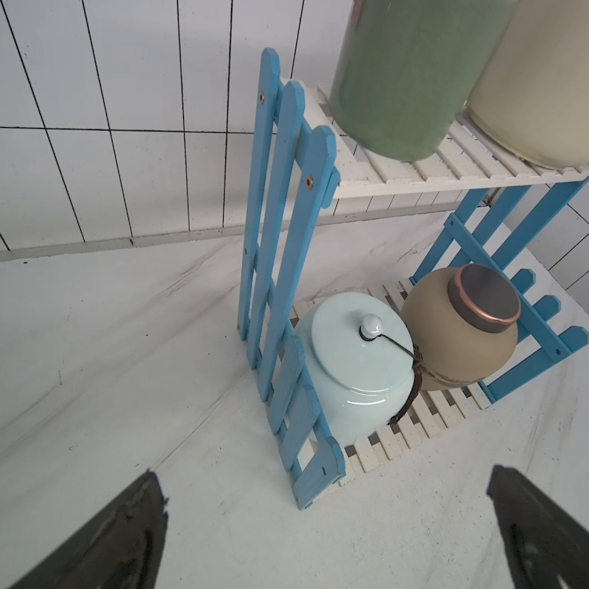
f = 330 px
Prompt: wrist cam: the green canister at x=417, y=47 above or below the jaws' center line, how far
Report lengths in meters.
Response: 0.116m up.

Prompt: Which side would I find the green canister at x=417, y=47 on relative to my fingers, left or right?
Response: Right, as far as I can tell.

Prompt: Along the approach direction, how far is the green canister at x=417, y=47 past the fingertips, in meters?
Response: About 0.128m along the axis.

